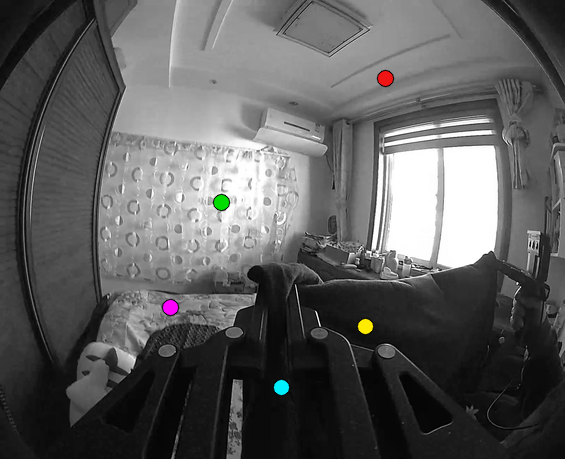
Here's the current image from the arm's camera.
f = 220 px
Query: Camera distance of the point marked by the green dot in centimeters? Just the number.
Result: 209.6
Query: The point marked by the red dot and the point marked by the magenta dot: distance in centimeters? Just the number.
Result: 251.0
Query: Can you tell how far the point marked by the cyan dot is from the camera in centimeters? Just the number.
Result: 9.0
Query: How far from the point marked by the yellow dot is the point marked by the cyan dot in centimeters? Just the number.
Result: 6.1
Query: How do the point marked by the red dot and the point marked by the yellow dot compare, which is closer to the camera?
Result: point marked by the yellow dot
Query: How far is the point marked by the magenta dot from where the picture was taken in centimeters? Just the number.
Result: 119.7
